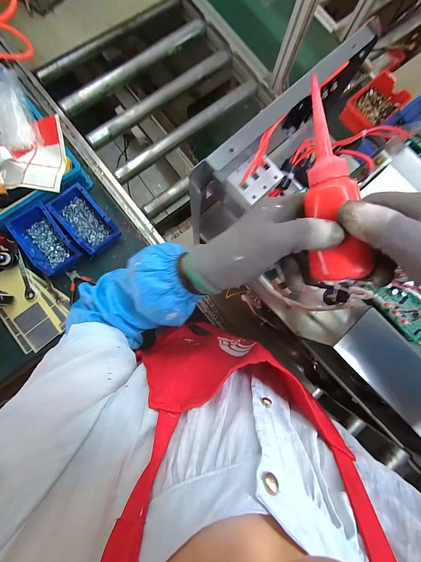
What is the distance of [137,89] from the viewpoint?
107.4cm

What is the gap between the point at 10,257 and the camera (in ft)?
1.88

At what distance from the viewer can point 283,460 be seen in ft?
0.51

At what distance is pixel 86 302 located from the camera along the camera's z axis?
0.28m

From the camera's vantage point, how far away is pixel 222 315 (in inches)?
25.80

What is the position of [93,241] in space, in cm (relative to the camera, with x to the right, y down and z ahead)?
(-32.5, -11.1, 60.9)

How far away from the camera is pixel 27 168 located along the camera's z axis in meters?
0.55

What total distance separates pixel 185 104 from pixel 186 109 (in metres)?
0.03

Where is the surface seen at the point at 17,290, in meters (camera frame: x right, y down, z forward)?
(-0.511, 0.025, 0.580)

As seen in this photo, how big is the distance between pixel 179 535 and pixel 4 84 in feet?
3.10

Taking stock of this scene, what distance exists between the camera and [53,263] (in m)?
0.60

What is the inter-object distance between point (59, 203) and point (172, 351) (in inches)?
20.83

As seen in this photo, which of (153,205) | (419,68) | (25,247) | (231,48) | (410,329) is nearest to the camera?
(410,329)

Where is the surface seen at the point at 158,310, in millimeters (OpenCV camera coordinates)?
(-58, 33, 243)

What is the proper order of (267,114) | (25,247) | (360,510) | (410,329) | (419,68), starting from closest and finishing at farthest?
1. (360,510)
2. (267,114)
3. (410,329)
4. (25,247)
5. (419,68)

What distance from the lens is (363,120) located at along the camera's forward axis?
70.3 cm

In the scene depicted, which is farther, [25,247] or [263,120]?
[25,247]

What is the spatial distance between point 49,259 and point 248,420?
0.65 meters

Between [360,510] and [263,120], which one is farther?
[263,120]

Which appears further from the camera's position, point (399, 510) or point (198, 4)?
point (198, 4)

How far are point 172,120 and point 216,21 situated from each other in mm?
738

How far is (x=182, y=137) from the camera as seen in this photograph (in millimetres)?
761

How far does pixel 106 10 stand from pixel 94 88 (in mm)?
369
